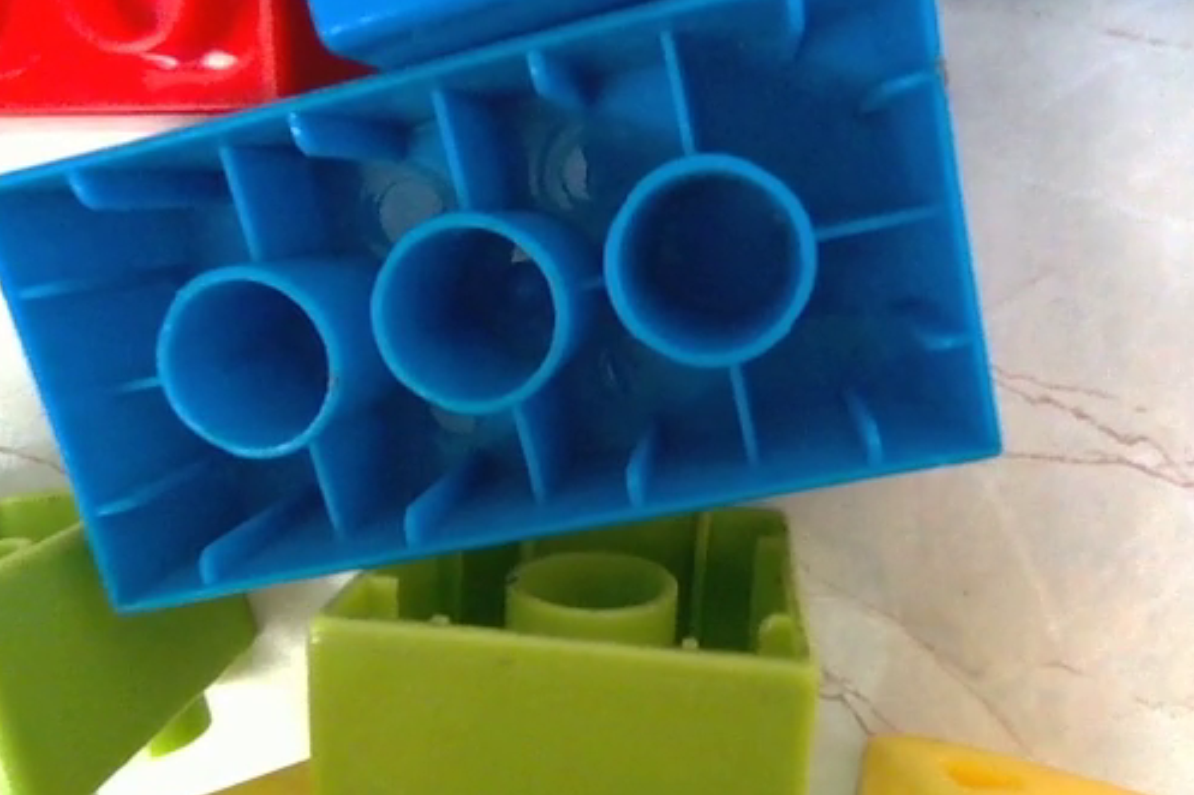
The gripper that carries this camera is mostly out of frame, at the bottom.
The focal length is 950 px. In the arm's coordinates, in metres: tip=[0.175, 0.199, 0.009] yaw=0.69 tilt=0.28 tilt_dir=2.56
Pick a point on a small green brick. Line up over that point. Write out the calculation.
Small green brick: pixel (611, 776)
Where the gripper would land: (660, 774)
Gap right in the image ≈ -0.001 m
Gap up in the image ≈ 0.018 m
Image right, in the arm's axes = (cos(yaw), sin(yaw)) = (cos(0.69), sin(0.69)) = (0.771, 0.637)
Image up, in the arm's axes = (-sin(yaw), cos(yaw)) = (-0.637, 0.771)
Move = gap right × image right + gap up × image up = -0.001 × (0.771, 0.637) + 0.018 × (-0.637, 0.771) = (-0.012, 0.013) m
New position = tip + move = (0.175, 0.199) + (-0.012, 0.013) = (0.163, 0.212) m
Length of the move = √((-0.012)² + 0.013²) = 0.018 m
Lined up before the move (within 0.02 m)? 0.018 < 0.02, so yes
